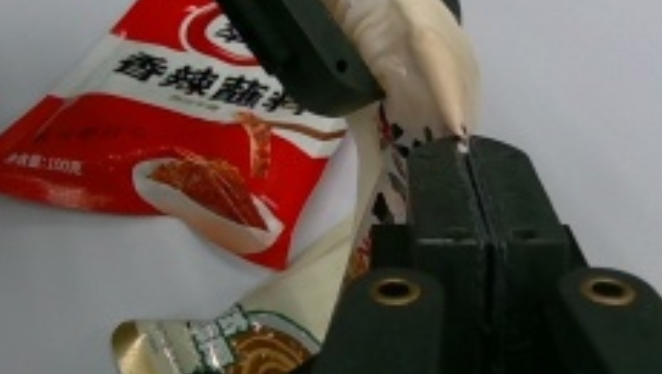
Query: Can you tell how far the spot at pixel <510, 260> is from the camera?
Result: Depth: 7.7 centimetres.
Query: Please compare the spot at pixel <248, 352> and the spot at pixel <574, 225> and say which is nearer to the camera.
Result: The spot at pixel <248, 352> is closest.
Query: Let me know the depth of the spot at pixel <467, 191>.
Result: I'd estimate 9.0 centimetres.
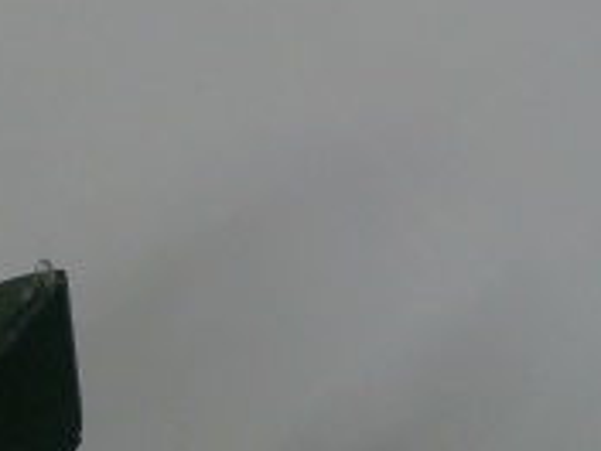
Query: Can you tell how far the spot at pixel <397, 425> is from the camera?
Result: Depth: 15.7 centimetres.
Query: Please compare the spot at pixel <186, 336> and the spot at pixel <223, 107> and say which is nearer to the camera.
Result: The spot at pixel <186, 336> is closest.
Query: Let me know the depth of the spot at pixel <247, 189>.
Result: I'd estimate 20.6 centimetres.
